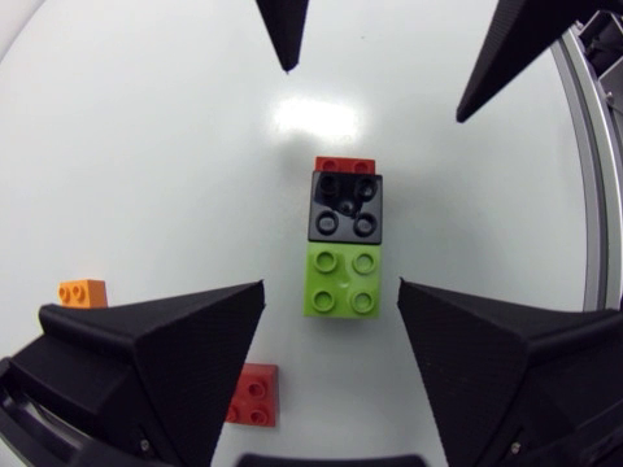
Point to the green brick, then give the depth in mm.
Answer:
(343, 280), 120 mm

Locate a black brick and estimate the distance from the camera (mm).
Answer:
(343, 206), 125 mm

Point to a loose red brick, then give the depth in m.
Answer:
[252, 395], 0.130 m

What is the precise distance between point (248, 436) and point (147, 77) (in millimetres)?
267

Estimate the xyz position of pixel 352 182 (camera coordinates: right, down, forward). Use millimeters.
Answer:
(18, -22, 126)

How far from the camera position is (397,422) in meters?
0.143

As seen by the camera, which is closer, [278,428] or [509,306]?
[509,306]

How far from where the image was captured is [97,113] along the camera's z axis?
0.605 feet

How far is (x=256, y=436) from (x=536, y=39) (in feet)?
0.739

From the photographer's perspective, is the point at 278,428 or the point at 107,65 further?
the point at 107,65

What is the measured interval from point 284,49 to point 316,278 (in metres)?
0.093

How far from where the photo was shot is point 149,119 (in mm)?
180

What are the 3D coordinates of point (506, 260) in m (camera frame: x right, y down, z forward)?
(0.122, 0.019, 0.156)

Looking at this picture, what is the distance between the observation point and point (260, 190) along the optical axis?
0.168 m

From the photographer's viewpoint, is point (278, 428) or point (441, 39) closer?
point (278, 428)

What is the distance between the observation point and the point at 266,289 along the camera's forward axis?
15.8cm

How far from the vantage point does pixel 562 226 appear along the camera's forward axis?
15.7cm

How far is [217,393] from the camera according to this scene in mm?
82

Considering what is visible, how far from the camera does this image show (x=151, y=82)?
0.610 ft

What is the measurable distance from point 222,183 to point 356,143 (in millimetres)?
84

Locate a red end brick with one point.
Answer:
[343,165]
